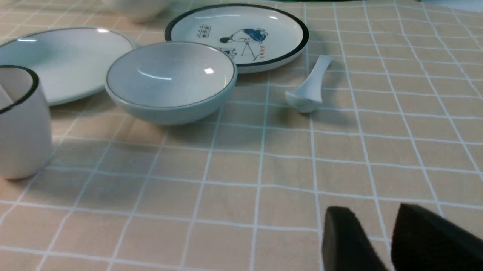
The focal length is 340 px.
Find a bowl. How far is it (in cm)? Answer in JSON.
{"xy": [169, 80], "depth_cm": 39.1}
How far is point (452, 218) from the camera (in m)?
0.271
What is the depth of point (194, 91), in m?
0.384
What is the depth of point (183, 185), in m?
0.291
